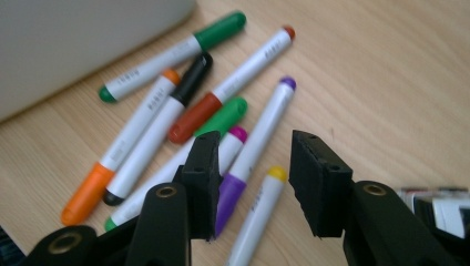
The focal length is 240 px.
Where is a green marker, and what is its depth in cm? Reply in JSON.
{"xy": [228, 24], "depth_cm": 19.7}
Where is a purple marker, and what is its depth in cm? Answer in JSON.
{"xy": [237, 175], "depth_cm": 16.9}
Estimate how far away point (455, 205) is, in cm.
14.2
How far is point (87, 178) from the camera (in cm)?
16.9
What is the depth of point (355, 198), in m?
0.069
